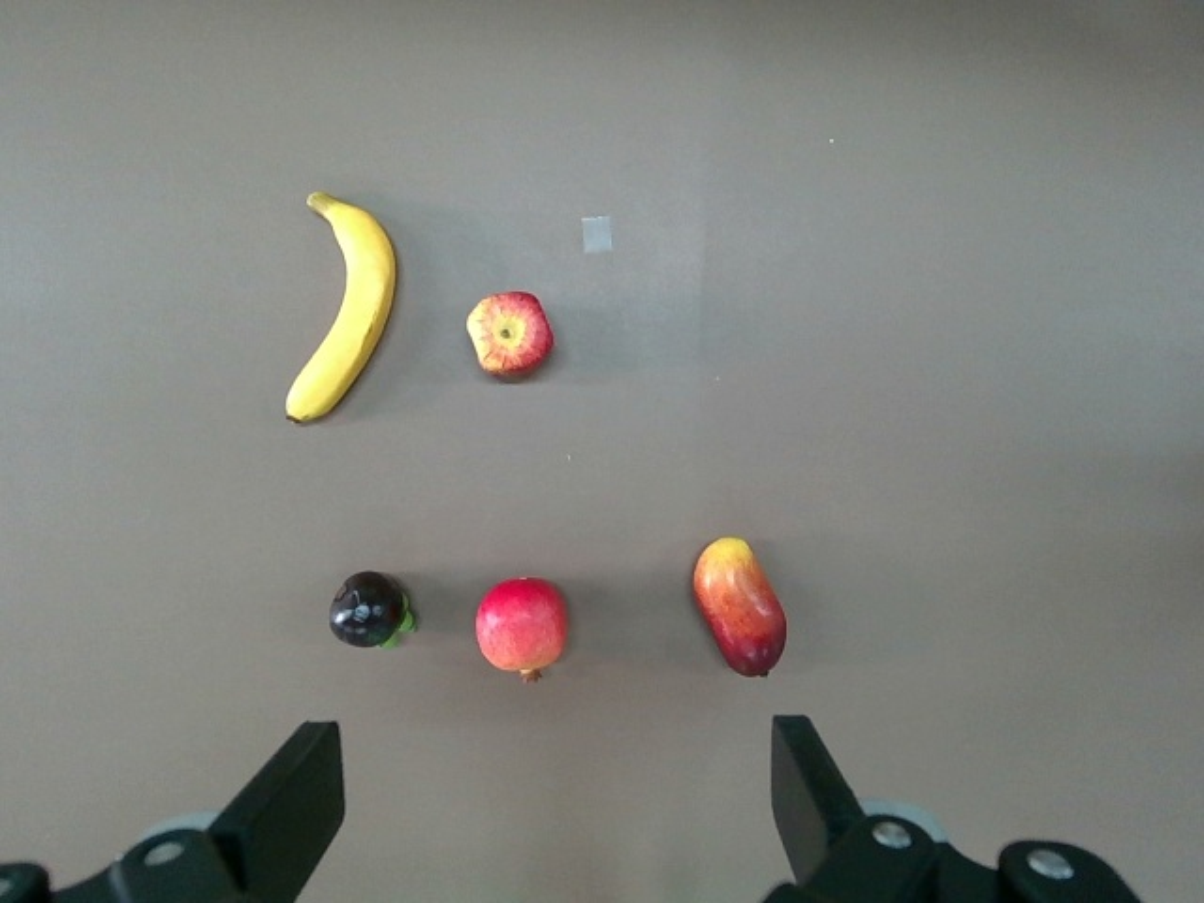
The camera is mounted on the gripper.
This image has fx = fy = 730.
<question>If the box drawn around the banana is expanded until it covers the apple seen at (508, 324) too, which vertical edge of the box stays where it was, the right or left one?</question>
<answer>left</answer>
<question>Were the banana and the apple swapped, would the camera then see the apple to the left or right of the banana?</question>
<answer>left</answer>
